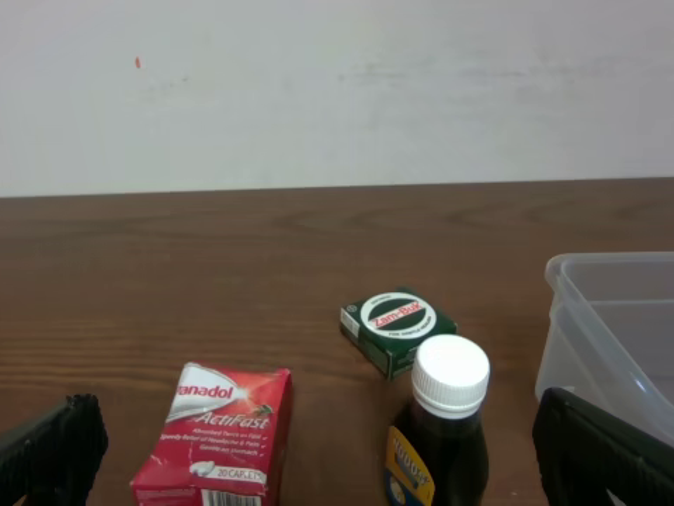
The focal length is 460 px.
### What depth would a depth sensor at the camera report for the spot at (332, 294)? In cm, please. Number only.
41.7

### What's the distance to the spot at (346, 408) from the camera position? In cm, please. Number only.
30.7

### What's the depth of the spot at (565, 225) in this frame? In cm, please. Number only.
52.3

### how far away is the spot at (167, 218) from the spot at (565, 225)
In cm, please. Number only.
46.5

### Is the spot at (534, 373) more remote from the camera than the spot at (167, 218)? Return a boolean.
false

### Need depth of the spot at (292, 145) from the camera. In cm, please. Number only.
59.8

